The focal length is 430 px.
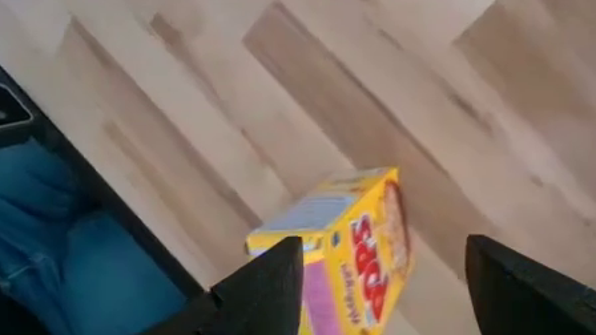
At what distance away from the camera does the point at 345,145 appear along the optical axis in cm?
29.3

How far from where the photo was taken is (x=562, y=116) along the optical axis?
231 mm

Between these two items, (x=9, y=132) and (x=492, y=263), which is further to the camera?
(x=9, y=132)

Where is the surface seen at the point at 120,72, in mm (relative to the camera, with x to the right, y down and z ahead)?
(-137, -74, 358)

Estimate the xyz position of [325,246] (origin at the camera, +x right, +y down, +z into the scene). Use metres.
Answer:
(0.012, 0.033, 0.181)

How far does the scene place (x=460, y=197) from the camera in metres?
0.269

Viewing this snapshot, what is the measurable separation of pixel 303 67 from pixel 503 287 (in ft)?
0.765

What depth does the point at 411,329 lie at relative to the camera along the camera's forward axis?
309 mm

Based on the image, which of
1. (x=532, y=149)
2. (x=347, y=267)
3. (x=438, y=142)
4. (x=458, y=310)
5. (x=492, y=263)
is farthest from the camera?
(x=458, y=310)

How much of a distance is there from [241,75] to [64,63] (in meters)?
0.166

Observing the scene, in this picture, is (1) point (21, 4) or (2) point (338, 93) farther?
(1) point (21, 4)

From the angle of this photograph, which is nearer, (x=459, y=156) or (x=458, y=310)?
(x=459, y=156)

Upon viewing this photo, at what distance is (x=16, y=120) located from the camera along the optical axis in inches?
15.18

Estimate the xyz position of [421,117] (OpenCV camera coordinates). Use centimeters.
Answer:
(7.8, -3.1, 26.6)

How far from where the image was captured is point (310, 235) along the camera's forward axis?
18.1cm

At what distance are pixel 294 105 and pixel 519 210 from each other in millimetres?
163

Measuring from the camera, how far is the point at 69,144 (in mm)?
402

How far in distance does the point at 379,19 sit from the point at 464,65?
0.193 ft

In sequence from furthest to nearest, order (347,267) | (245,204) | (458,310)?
(245,204), (458,310), (347,267)

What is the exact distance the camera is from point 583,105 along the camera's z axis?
225 mm

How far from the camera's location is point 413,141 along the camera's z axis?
27.2 cm

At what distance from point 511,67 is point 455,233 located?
0.363 feet

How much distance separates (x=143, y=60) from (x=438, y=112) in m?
0.225
